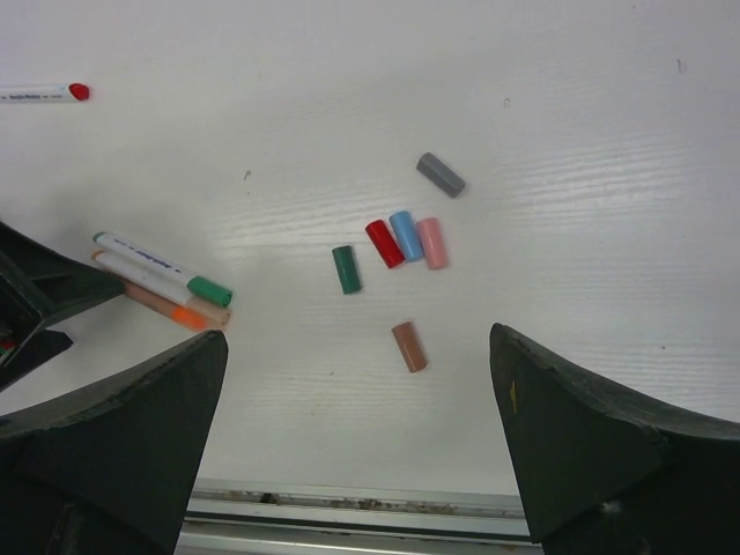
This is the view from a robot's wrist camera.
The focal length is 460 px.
The green cap @ (201, 288) is located twenty centimetres from the end effector's fingertips.
The axial distance from the jaws to the brown cap @ (405, 332) is eight centimetres.
The distance between the lens and the red cap @ (378, 231) is twenty-nine centimetres.
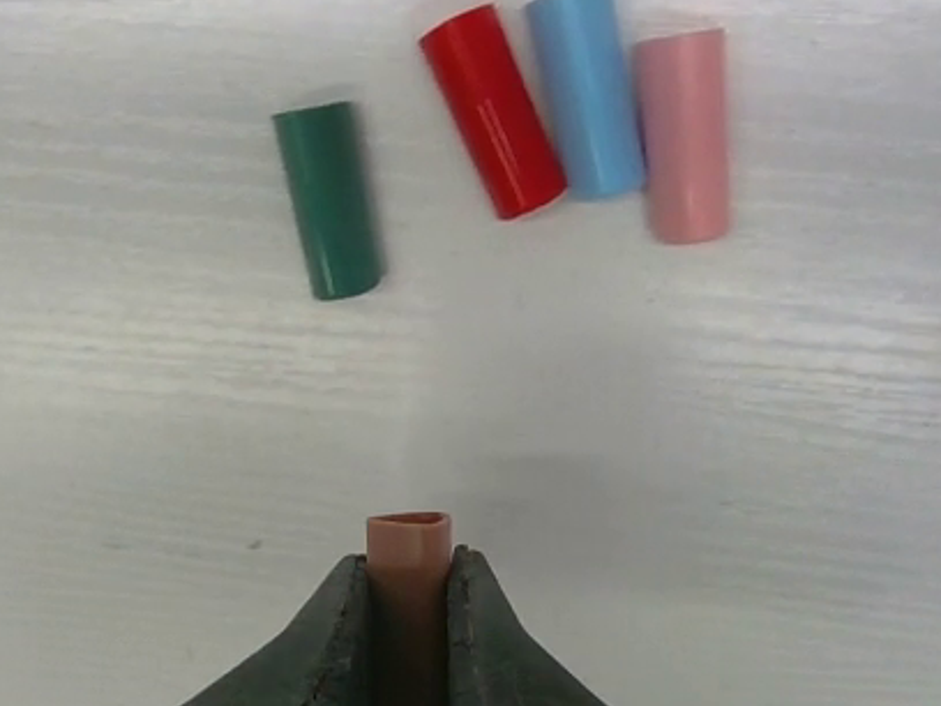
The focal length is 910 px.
The red cap @ (471, 58) is located eight centimetres from the end effector's fingertips.
The axial distance from the jaws to the dark green cap @ (321, 151) is five centimetres.
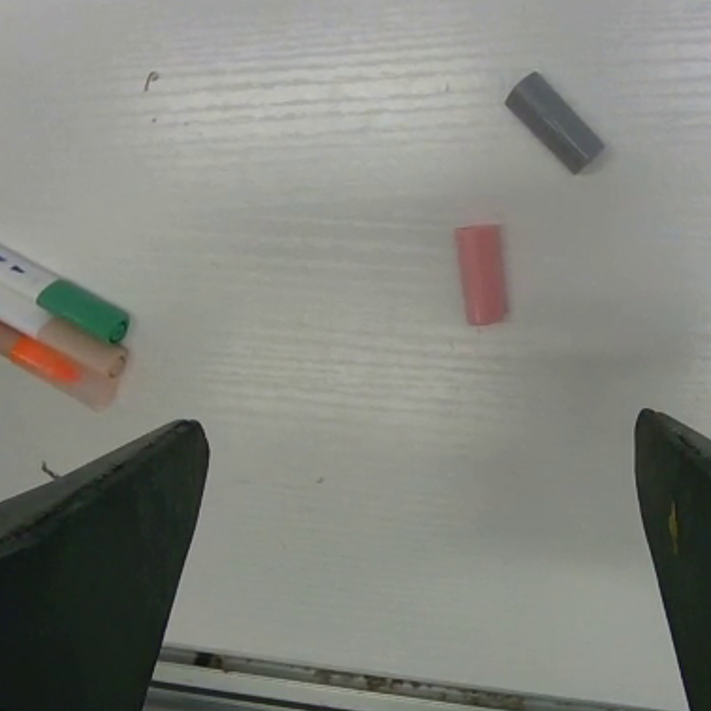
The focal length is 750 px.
The pink cap is located ten centimetres from the end effector's fingertips.
